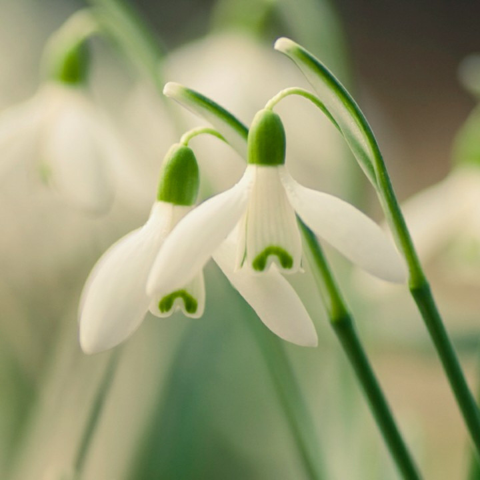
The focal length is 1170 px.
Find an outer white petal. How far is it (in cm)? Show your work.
Location: (122, 285)
Endpoints: (87, 353), (163, 202)
Apparent span = sqrt((163 - 87)**2 + (353 - 202)**2) = 169 px
Real span ~ 1.6 cm
Distance from the camera = focal length * real span / apparent span = 1170 * 1.6 / 169 = 11.1 cm
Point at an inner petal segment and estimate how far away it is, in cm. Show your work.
Location: (270, 225)
Endpoints: (263, 165), (281, 271)
Apparent span = sqrt((281 - 263)**2 + (271 - 165)**2) = 108 px
Real span ~ 1.0 cm
Distance from the camera = focal length * real span / apparent span = 1170 * 1.0 / 108 = 10.8 cm
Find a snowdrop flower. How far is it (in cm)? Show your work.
Location: (269, 223)
Endpoints: (173, 229), (375, 223)
Apparent span = sqrt((375 - 173)**2 + (229 - 223)**2) = 202 px
Real span ~ 1.9 cm
Distance from the camera = focal length * real span / apparent span = 1170 * 1.9 / 202 = 11.0 cm
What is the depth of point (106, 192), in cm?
15.4
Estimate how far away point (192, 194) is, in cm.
11.8
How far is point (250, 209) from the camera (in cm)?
11.1
